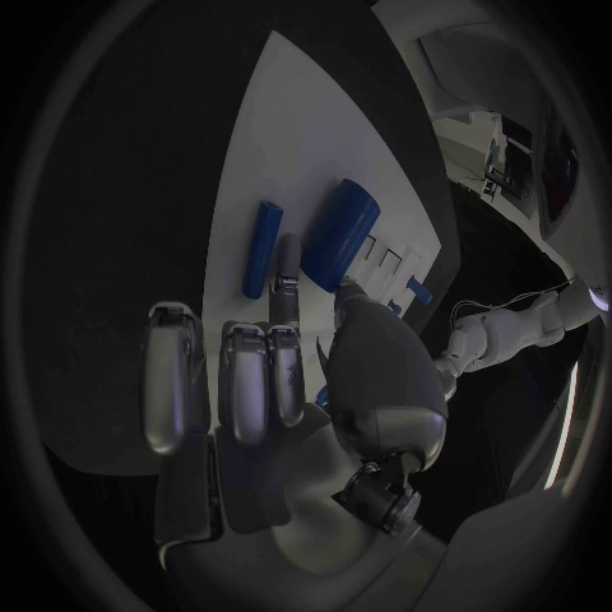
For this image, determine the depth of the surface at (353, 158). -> ~0.110 m.
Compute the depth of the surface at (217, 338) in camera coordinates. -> ~0.132 m.
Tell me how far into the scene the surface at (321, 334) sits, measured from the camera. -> ~0.202 m.
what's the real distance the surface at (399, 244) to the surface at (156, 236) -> ~0.245 m.
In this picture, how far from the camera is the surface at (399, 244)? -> ~0.195 m.
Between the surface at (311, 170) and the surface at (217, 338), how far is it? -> ~0.126 m.
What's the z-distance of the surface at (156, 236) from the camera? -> ~0.076 m.
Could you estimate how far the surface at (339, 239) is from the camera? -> ~0.108 m.
